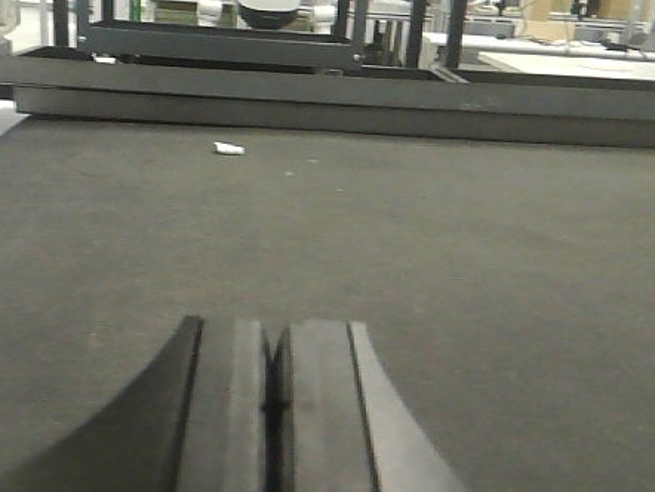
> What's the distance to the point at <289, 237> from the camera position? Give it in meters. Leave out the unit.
0.618
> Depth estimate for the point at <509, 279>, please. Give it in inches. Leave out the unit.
22.9
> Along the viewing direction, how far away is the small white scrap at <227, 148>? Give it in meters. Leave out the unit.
0.863
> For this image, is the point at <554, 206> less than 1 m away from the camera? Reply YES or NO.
YES
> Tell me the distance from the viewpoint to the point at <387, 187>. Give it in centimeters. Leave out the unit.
78.5
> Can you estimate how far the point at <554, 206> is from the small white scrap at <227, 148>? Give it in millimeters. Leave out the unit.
369
